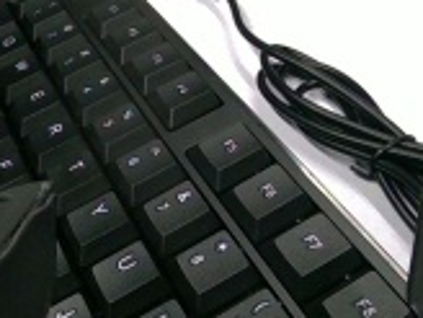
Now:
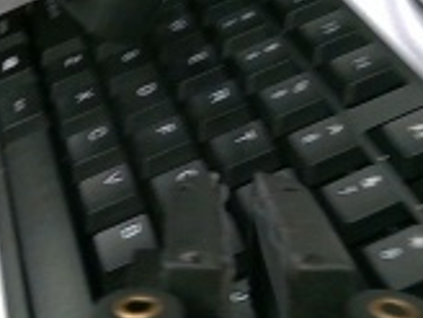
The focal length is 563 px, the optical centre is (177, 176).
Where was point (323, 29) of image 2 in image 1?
[153, 60]
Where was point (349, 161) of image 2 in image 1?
[166, 179]
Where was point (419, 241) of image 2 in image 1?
[223, 246]
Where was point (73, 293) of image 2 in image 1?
out of view
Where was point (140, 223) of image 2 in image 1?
out of view
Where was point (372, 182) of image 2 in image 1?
[185, 196]
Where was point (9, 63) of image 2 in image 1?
out of view
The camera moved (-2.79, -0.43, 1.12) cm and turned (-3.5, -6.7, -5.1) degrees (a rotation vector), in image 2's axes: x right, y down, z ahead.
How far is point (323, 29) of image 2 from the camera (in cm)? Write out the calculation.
Same point in image 1: (153, 60)
Lens distortion: small
Without the rotation = (153, 60) rotated by (3.5, 6.7, 5.1) degrees = (231, 24)
Parallax in x = 231 − 323 = -92 px
Pixels from centre = 231 − 177 = 54 px
Depth = (focal length × move right − pixels from centre × move ahead) ÷ parallax = (563 × (-2.79) − 54 × 1.12) ÷ (-92) = (-1570.77 − 60.48) ÷ (-92) = -1631.25 ÷ (-92) = 17.7 cm
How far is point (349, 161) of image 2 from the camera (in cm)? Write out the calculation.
Same point in image 1: (166, 179)
Lens distortion: small
Without the rotation = (166, 179) rotated by (3.5, 6.7, 5.1) degrees = (233, 146)
Parallax in x = 233 − 349 = -116 px
Pixels from centre = 233 − 177 = 56 px
Depth = (focal length × move right − pixels from centre × move ahead) ÷ parallax = (563 × (-2.79) − 56 × 1.12) ÷ (-116) = (-1570.77 − 62.72) ÷ (-116) = -1633.49 ÷ (-116) = 14.1 cm
